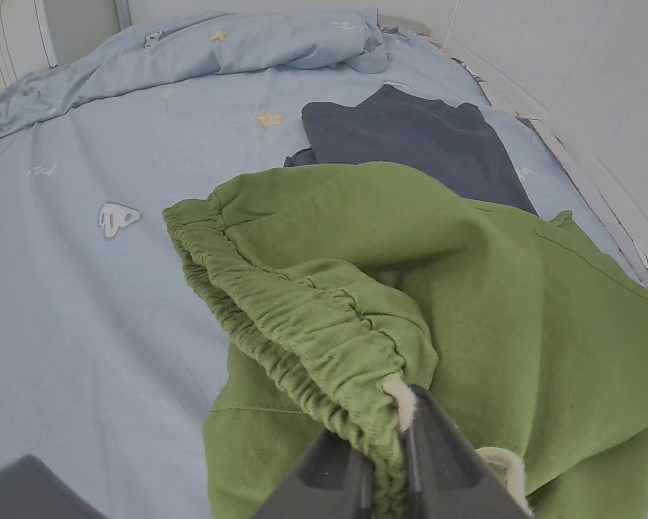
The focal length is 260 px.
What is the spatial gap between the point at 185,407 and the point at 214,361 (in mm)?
30

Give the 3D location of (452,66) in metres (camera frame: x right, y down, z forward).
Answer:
(0.269, -0.440, 0.450)

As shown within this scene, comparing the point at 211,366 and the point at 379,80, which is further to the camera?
the point at 379,80

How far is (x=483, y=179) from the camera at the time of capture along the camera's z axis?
0.711ft

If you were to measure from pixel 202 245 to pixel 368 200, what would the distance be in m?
0.08

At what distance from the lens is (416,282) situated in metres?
0.12

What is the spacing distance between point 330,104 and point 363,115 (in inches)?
1.64

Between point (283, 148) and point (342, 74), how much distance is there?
248mm

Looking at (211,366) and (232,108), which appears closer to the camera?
(211,366)

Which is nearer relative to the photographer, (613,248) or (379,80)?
(613,248)

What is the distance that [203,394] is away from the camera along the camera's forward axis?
0.13 metres

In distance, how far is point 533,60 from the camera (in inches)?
11.81

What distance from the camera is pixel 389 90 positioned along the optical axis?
342mm

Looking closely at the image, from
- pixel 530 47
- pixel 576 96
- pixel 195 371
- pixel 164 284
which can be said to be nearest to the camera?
pixel 195 371

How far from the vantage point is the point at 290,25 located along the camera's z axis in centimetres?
37.7

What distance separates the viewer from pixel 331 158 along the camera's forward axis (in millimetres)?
212

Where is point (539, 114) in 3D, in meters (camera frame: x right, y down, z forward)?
(0.364, -0.260, 0.316)

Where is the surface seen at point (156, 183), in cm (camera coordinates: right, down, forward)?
(-15.8, -6.8, 22.3)

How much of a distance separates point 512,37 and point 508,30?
0.102 feet

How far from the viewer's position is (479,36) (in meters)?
0.44

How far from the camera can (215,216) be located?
5.68 inches

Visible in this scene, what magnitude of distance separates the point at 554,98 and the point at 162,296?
22.41 inches

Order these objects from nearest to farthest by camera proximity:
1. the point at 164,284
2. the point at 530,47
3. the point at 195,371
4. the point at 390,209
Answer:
1. the point at 390,209
2. the point at 195,371
3. the point at 164,284
4. the point at 530,47
